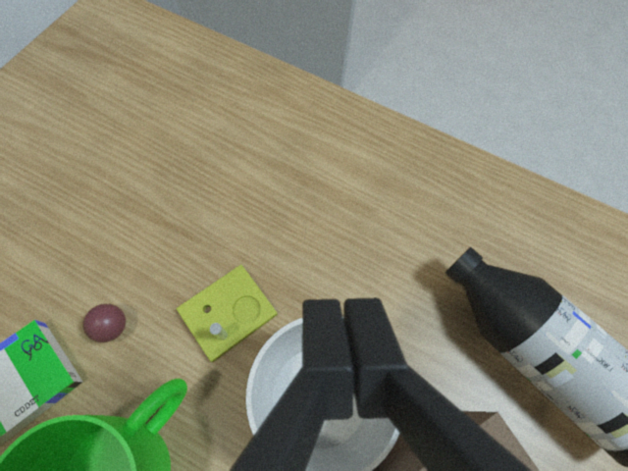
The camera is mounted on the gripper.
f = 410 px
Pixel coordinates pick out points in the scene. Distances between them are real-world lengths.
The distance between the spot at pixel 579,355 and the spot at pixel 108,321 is 34.1 cm.
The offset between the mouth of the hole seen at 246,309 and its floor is 0.3 cm.
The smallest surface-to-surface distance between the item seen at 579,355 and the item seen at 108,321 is 26.1 cm.
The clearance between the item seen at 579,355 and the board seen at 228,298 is 14.3 cm.
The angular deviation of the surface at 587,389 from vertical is 49 degrees.
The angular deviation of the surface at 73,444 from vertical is 6 degrees.
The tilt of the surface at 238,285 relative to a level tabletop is 0 degrees.
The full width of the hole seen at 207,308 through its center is 0.7 cm.
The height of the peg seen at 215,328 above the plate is 3.1 cm.
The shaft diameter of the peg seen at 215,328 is 0.8 cm.
